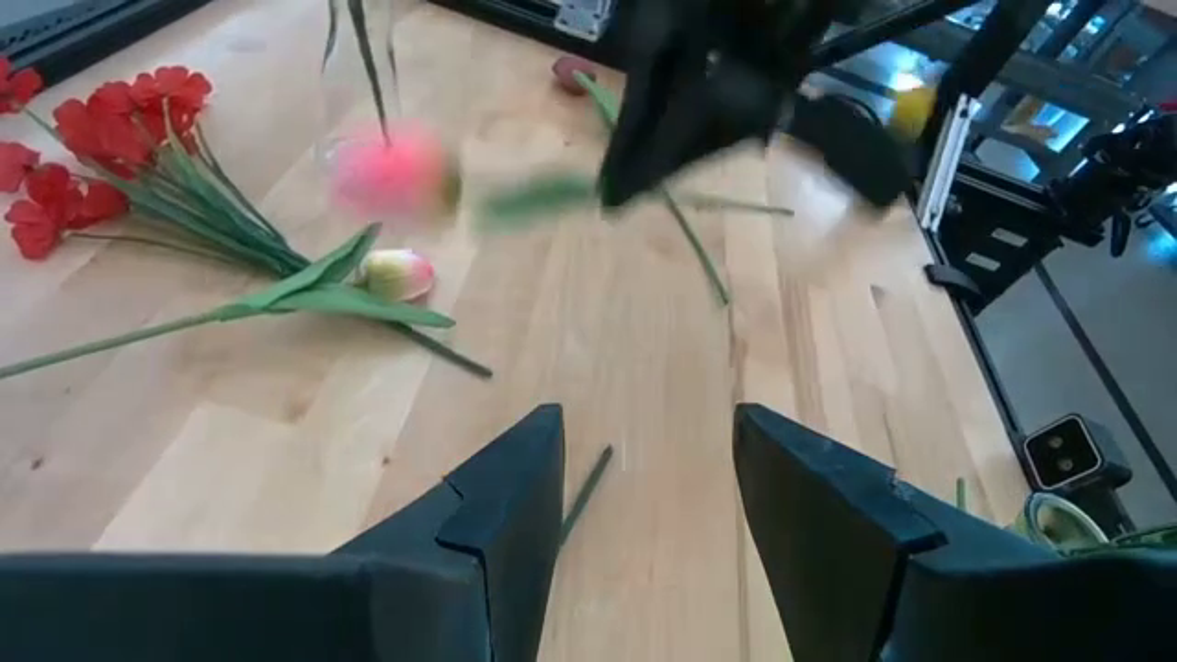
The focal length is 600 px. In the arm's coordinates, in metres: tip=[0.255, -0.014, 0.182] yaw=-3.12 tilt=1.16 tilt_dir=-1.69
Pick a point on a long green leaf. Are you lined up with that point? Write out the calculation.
Long green leaf: pixel (341, 300)
Where the gripper would land if it went straight down: below the image
Gap right in the image: about -0.103 m
Gap up in the image: about 0.178 m
Image right, in the arm's axes = (cos(yaw), sin(yaw)) = (cos(-3.12), sin(-3.12)) = (-1.000, -0.022)
Image up, in the arm's axes = (-sin(yaw), cos(yaw)) = (0.022, -1.000)
Move = gap right * image right + gap up * image up = -0.103 * (-1.000, -0.022) + 0.178 * (0.022, -1.000) = (0.107, -0.176) m
Goal = tip + move = (0.255, -0.014) + (0.107, -0.176) = (0.362, -0.190) m
Distance to move = sqrt(0.107^2 + (-0.176)^2) = 0.206 m
Lined up (within 0.02 m)? 0.206 >= 0.02, so no
